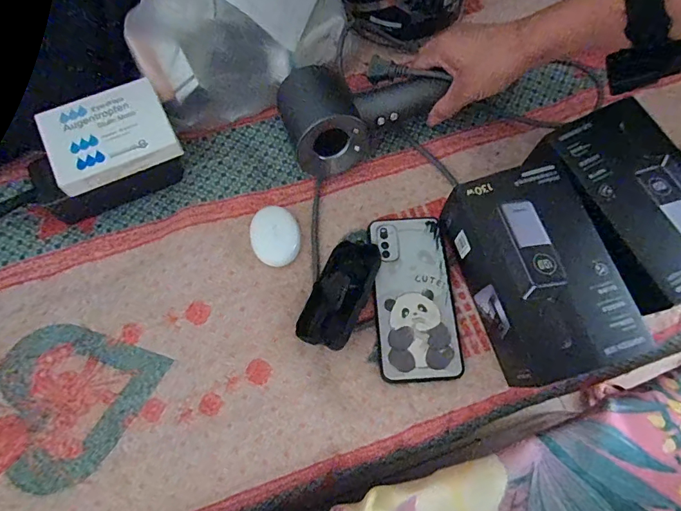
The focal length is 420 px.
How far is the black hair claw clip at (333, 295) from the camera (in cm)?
40.4
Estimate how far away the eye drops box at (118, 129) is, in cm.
40.6
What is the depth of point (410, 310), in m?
0.412
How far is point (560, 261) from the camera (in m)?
0.347
